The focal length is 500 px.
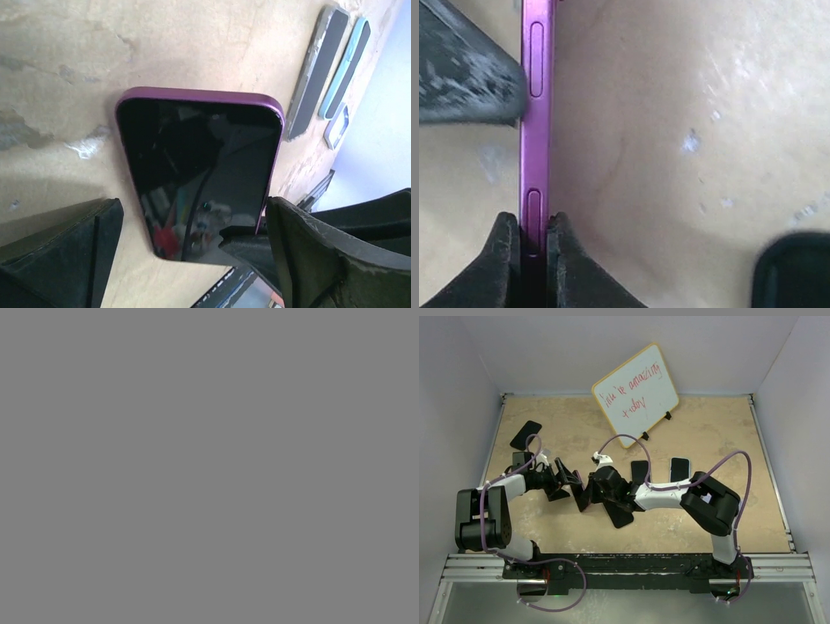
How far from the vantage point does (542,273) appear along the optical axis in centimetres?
9.4

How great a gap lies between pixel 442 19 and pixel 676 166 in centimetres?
9.8

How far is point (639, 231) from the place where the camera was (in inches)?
7.22

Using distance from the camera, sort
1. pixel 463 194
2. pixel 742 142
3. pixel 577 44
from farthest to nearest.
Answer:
pixel 463 194
pixel 577 44
pixel 742 142

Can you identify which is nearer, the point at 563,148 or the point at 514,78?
the point at 514,78

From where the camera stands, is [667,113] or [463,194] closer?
[667,113]

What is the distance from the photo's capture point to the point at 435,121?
0.346ft

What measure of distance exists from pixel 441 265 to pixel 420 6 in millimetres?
154

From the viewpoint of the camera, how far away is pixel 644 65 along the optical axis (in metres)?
0.180

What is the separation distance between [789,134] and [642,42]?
0.189 ft

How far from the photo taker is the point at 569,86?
0.193 metres

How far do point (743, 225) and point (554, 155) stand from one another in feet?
0.244

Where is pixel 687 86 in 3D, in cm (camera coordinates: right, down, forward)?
(2.0, -2.2, 17.4)

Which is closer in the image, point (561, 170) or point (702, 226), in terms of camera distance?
point (702, 226)

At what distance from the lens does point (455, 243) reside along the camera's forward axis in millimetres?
221

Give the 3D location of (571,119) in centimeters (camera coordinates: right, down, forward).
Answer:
(-2.1, -1.3, 19.3)

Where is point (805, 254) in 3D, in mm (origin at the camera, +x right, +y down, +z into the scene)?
(53, 30, 158)

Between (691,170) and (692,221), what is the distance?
0.017 meters

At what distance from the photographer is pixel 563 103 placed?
0.194 metres

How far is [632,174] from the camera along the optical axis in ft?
0.603

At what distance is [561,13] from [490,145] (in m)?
0.062

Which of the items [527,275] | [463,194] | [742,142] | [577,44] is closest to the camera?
[527,275]

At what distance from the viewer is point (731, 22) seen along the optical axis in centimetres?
16.8
